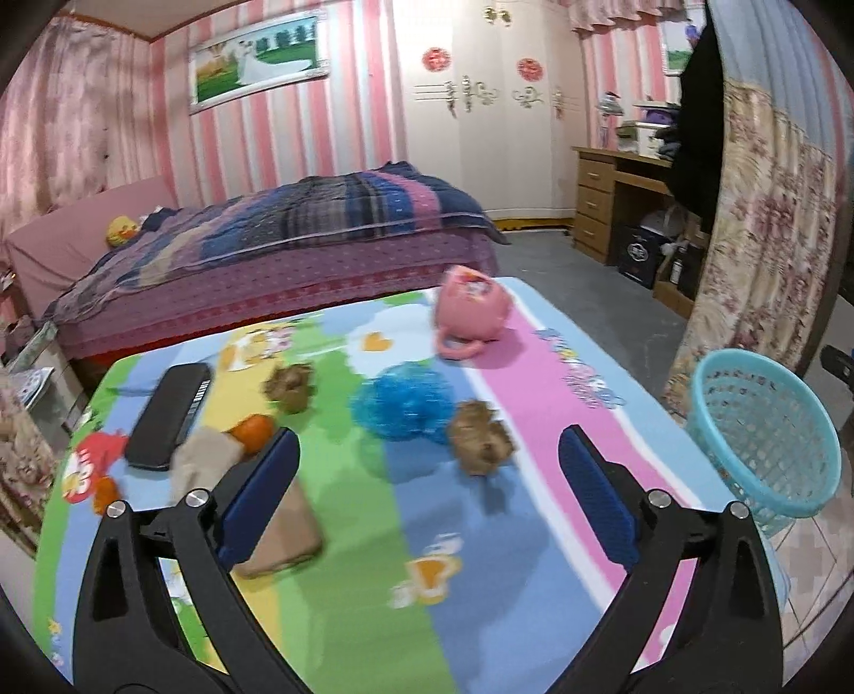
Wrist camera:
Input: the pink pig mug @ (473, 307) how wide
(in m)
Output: 0.077 m.
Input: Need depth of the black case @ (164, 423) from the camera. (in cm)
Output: 26.2 cm.
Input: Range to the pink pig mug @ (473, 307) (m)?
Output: 0.338 m.
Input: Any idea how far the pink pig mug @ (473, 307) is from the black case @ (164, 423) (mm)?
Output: 359 mm.
